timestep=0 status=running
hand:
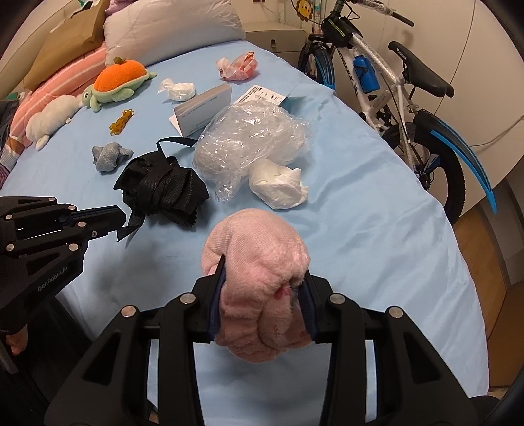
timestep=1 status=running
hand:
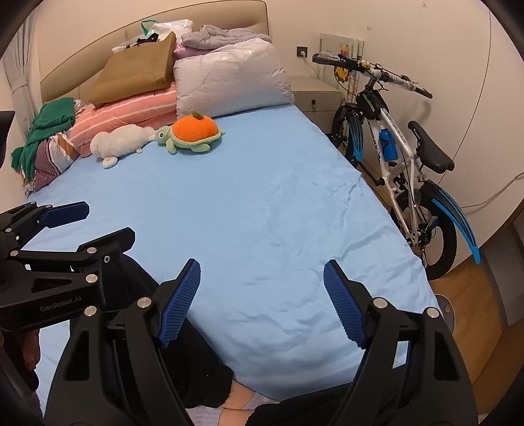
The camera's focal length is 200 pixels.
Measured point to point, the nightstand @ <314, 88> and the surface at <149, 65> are 998 mm apart.
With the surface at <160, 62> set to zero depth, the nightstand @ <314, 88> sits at 531 mm.
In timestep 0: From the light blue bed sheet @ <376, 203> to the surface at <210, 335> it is 231 mm.
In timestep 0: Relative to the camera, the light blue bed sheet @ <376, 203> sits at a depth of 220 mm.
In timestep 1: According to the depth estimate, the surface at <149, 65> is 586 mm from the camera.
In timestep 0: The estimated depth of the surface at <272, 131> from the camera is 169 mm.
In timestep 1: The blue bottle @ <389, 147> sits 735 mm from the camera.
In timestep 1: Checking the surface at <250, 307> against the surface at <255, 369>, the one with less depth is the surface at <255, 369>.
